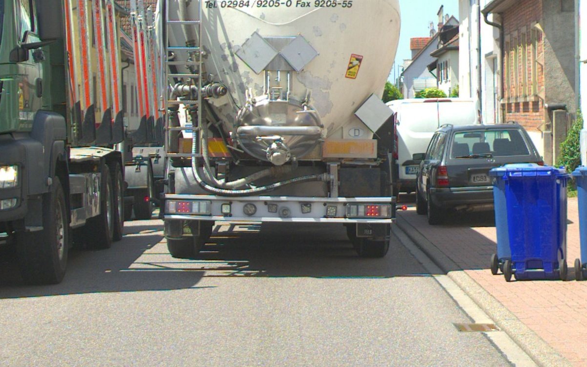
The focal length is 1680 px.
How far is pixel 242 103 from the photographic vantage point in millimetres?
16381

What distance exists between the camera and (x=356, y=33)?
16328 millimetres

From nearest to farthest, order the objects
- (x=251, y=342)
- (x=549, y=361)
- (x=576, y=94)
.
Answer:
(x=549, y=361), (x=251, y=342), (x=576, y=94)

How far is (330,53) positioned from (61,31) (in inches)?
102

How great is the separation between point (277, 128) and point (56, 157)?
209 centimetres

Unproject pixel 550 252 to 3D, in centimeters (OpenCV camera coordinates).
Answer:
(238, 64, 1551)

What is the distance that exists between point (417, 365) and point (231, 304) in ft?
12.5

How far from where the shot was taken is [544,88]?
1538 inches

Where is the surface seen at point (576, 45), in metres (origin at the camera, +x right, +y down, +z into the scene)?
(6.14, -2.98, 36.14)

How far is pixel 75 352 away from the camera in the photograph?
36.4 feet

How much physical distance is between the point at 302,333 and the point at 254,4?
484 centimetres

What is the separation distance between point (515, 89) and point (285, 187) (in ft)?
102

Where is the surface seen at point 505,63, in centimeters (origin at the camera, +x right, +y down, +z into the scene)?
(627, -353, 4948)

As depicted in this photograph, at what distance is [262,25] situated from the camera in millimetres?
16201

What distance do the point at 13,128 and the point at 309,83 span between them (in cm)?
294

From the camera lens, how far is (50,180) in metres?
15.4

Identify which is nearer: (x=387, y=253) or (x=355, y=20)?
(x=355, y=20)

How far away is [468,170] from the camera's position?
23.9 meters

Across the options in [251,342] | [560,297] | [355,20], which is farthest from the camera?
[355,20]

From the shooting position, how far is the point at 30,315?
1341 centimetres

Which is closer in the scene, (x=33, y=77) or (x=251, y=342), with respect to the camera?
(x=251, y=342)

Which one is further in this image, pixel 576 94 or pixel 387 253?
pixel 576 94

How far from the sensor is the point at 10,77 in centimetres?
1521
